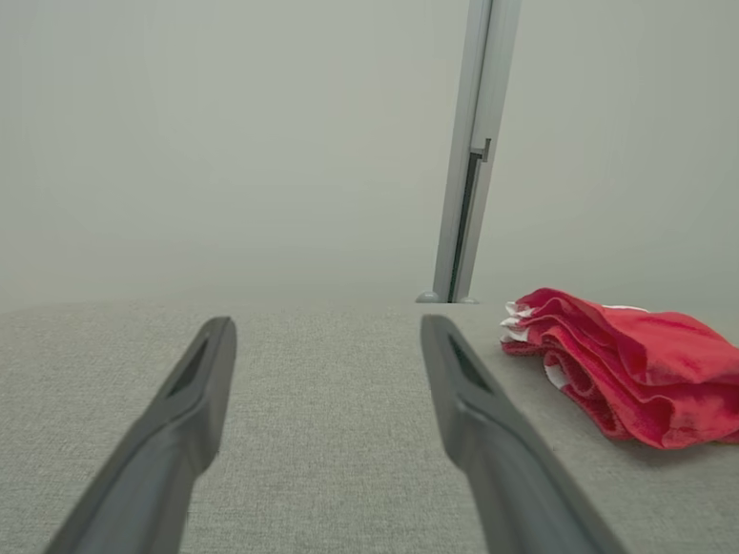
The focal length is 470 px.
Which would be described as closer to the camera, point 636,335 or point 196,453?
point 196,453

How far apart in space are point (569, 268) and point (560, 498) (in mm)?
833

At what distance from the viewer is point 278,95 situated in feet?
2.301

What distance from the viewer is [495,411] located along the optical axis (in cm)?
7.8

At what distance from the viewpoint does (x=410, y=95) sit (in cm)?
71.8

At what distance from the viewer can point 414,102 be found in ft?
2.369

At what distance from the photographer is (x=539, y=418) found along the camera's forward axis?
1.040ft

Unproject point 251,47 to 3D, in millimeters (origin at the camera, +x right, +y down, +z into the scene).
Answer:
(-170, -331, 672)

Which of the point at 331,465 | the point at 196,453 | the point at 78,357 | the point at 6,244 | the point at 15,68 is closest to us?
the point at 196,453

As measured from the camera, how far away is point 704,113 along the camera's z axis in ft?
2.433

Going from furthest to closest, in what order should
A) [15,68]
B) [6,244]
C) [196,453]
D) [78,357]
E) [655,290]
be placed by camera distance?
[655,290] > [6,244] > [15,68] > [78,357] > [196,453]

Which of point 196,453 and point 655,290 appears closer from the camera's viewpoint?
point 196,453

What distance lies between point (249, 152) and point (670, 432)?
64.9 cm

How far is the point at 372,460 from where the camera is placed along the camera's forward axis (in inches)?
10.72

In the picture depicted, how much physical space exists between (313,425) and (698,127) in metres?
0.781

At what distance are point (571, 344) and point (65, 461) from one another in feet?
1.065

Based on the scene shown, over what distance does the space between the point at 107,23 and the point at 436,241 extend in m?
0.596

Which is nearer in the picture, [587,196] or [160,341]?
[160,341]

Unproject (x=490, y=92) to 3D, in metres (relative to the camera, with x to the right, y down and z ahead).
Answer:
(0.180, -0.275, 0.716)

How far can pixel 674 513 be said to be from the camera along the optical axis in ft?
0.824

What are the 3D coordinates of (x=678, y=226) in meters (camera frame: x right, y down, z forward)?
(0.519, -0.085, 0.809)

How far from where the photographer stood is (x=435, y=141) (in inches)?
29.43

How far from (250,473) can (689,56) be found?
32.52 inches
